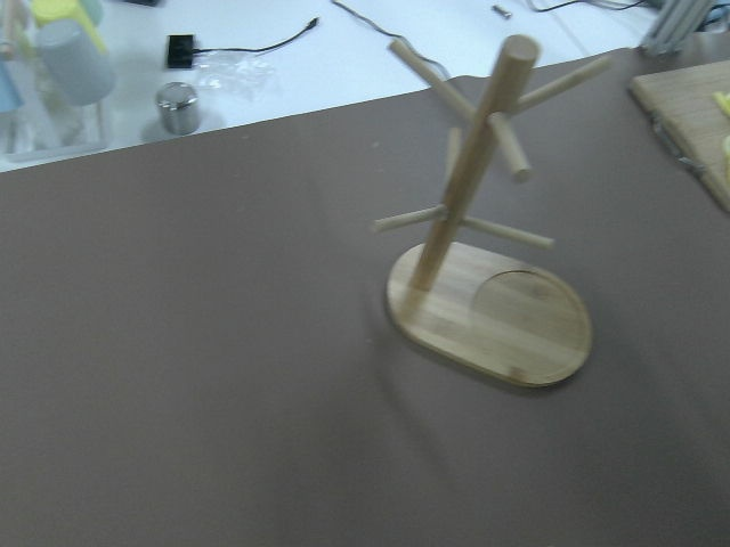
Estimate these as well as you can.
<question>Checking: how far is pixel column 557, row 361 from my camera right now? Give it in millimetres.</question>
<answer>Maybe 530 millimetres.</answer>
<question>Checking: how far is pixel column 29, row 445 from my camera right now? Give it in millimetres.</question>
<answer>Maybe 448 millimetres.</answer>
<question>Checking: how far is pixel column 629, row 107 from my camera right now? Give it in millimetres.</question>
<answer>Maybe 756 millimetres.</answer>
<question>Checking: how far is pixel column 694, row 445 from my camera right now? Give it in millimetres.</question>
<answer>Maybe 510 millimetres.</answer>
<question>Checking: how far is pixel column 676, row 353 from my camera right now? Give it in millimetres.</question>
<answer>Maybe 559 millimetres.</answer>
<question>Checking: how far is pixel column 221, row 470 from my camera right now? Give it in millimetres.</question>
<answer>Maybe 454 millimetres.</answer>
